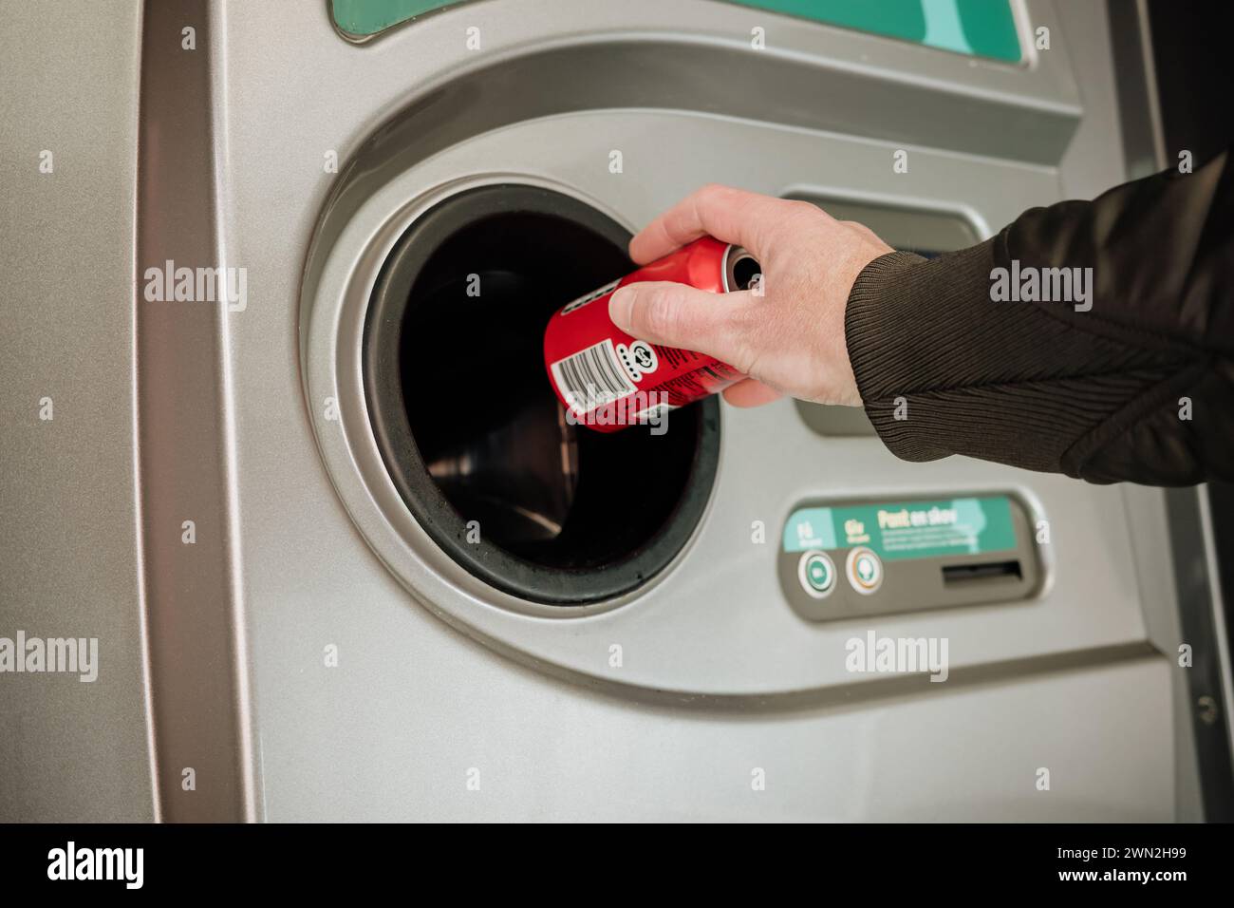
Measure the width of the black rubber rim from the image.
Roughly 195 mm.
What is the longest dimension of the teal display panel at (906,556)?
Roughly 143 mm.
Camera-wise, the teal display panel at (906,556) or the black rubber rim, which is closer?
The black rubber rim.
